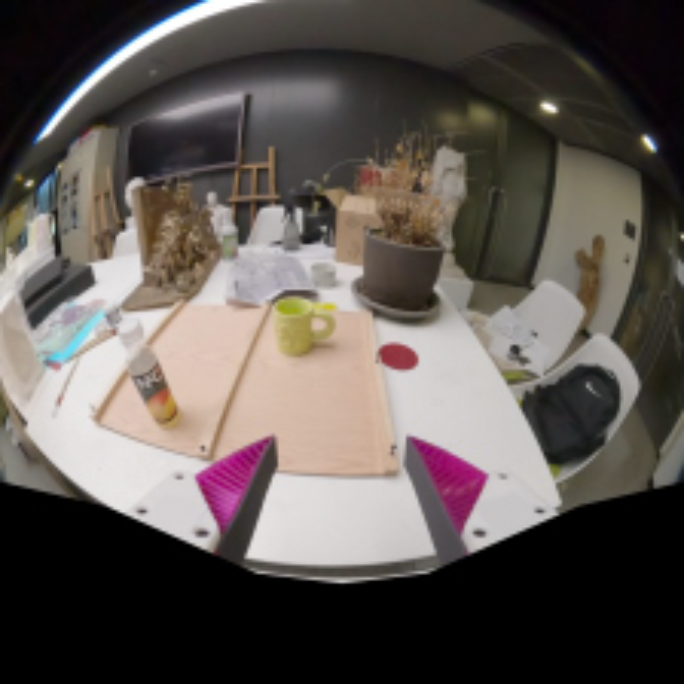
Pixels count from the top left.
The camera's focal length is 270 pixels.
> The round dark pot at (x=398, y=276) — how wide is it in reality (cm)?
About 19.8 centimeters
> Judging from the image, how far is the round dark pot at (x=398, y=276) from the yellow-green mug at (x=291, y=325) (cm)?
About 31.1 centimeters
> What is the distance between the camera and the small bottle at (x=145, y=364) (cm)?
About 30.0 centimeters
